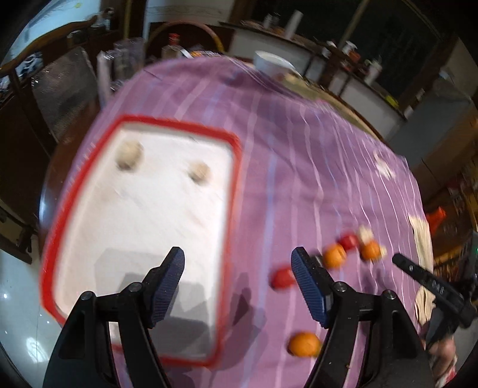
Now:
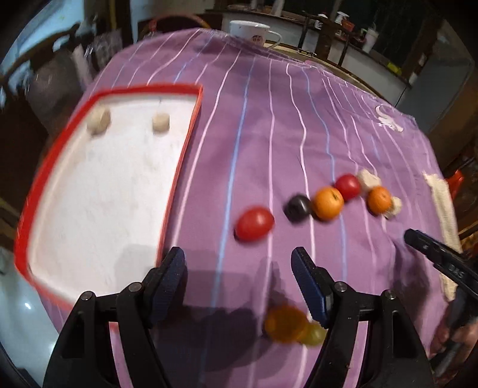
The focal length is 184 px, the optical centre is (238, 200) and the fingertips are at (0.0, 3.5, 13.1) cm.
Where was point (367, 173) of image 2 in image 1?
[364, 230]
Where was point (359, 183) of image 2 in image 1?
[357, 241]
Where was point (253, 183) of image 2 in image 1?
[281, 242]
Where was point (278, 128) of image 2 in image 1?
[299, 185]
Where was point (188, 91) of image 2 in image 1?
[224, 137]
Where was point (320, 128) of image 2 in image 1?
[330, 184]
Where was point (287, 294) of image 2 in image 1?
[306, 325]
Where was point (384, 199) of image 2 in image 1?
[374, 251]
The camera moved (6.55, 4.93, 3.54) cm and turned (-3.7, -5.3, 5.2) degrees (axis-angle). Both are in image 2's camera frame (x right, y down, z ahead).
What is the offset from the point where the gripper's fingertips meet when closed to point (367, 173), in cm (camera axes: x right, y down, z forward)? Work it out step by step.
Same point in image 1: (364, 230)
Lens distortion: too large to triangulate
Depth ≈ 18.9 cm
Right of the camera ≈ 16.4 cm
Down from the camera ≈ -3.5 cm
From the fingertips = (right, down, depth) - fingertips = (16.4, -3.5, 18.9) - (0.0, 3.5, 13.1) = (16.4, -7.0, 5.8) cm
Would closing now pinch that exact spot? no
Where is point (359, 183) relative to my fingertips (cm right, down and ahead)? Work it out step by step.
Same point in image 1: (357, 241)
Lens distortion: too large to triangulate
Depth ≈ 18.3 cm
Right of the camera ≈ 14.3 cm
Down from the camera ≈ -2.0 cm
From the fingertips = (right, down, depth) - fingertips = (14.3, -2.0, 18.3) - (0.0, 3.5, 13.1) = (14.3, -5.5, 5.2) cm
Would closing now pinch that exact spot? no
